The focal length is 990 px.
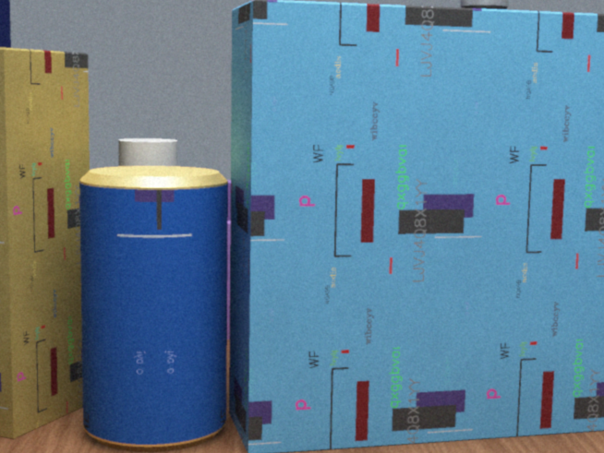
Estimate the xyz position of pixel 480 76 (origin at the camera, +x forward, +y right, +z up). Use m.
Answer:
(0.434, 0.079, 0.066)

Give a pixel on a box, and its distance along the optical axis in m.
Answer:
(422, 222), 0.437 m

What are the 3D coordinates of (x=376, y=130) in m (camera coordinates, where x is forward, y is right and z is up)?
(0.427, 0.032, 0.041)

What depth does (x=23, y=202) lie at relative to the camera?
1.459 ft

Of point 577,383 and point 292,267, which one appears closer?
point 292,267

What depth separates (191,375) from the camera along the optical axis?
0.435 meters

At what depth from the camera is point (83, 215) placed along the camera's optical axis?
43.6 cm

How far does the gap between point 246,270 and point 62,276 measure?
0.098m

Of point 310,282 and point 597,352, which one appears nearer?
point 310,282

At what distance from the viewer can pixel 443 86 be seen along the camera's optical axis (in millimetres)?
431

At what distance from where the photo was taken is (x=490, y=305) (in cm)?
45.0

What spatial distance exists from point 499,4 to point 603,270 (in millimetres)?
220

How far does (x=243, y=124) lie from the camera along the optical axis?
43.6 centimetres

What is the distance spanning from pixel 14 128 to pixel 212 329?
12.4 centimetres

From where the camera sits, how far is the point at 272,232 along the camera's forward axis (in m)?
0.423

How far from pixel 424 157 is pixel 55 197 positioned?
0.172 m

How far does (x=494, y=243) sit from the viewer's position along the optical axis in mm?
446

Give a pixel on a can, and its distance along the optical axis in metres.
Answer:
(153, 305), 0.425 metres
